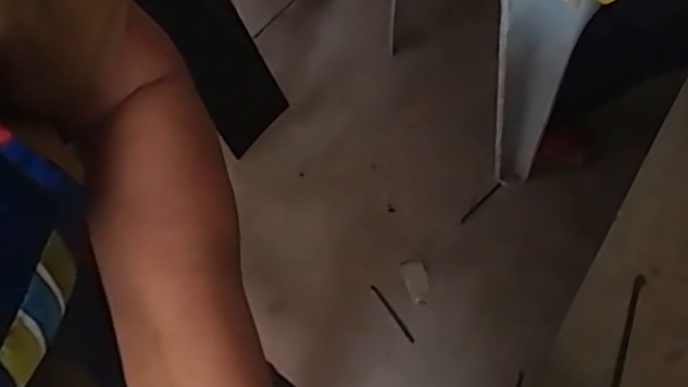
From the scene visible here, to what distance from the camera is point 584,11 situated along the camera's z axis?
767 mm

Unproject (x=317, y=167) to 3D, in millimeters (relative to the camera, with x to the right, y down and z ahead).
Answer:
(-40, -46, 1153)

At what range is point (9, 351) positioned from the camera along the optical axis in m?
0.24

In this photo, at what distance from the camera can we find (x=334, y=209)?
1.12 metres

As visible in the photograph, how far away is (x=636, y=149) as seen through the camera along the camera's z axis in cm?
91.8

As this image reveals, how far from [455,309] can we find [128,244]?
752 mm

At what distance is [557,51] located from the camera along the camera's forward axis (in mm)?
876

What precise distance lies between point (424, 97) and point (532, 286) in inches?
16.36

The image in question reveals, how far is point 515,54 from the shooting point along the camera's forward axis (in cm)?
95.5

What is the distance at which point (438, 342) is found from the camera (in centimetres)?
99.0

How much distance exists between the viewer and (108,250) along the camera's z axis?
0.33m

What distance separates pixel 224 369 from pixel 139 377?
41 millimetres

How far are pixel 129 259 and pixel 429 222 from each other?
2.628 ft

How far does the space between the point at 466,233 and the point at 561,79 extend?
290mm

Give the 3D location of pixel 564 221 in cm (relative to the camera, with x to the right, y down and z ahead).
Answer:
(34.0, 4.1, 101.4)

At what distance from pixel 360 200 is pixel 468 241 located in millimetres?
191

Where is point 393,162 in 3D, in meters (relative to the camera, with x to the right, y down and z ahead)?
(0.087, -0.054, 1.130)

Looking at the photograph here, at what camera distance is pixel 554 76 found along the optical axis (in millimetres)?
919
